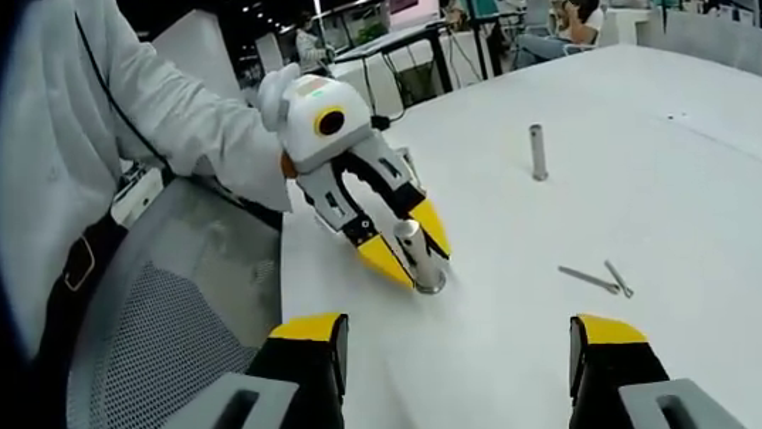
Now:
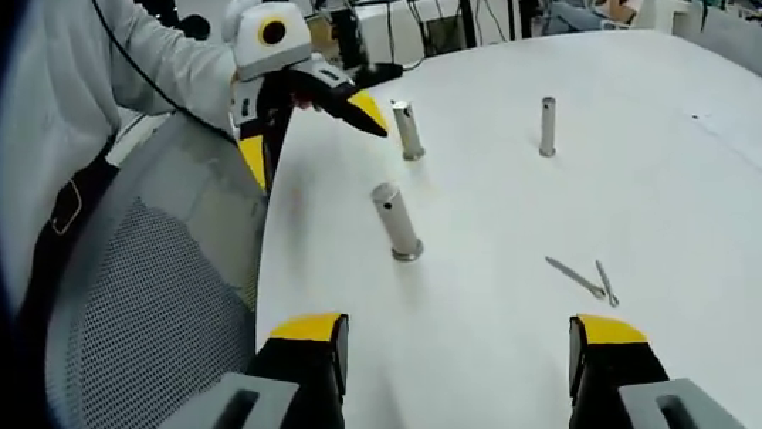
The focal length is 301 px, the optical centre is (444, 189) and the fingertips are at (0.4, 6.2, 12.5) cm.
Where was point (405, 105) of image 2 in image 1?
[403, 152]
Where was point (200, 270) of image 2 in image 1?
[217, 330]
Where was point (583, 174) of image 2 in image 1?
[577, 188]
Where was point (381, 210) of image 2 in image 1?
[402, 247]
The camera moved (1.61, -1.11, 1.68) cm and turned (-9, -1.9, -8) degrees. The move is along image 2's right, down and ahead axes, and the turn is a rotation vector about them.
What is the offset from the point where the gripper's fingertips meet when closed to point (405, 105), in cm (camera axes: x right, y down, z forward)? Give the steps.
Same point in image 1: (403, 152)
Lens distortion: too large to triangulate
Depth by eye: about 29.7 cm
Right of the camera: about -4.0 cm
Down from the camera: about -8.6 cm
Offset = (right, down, depth) - fingertips = (-4.0, -8.6, 29.7) - (0.4, 6.2, 12.5) = (-4.4, -14.8, 17.2) cm
Is that point where the fingertips would close? no
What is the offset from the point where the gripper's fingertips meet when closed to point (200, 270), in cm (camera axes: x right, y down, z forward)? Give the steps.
Same point in image 1: (217, 330)
Lens distortion: too large to triangulate
Depth by eye: about 20.7 cm
Right of the camera: about -23.1 cm
Down from the camera: about 7.7 cm
Offset = (right, down, depth) - fingertips = (-23.1, 7.7, 20.7) - (0.4, 6.2, 12.5) = (-23.5, 1.5, 8.2) cm
Is that point where the fingertips would close? no
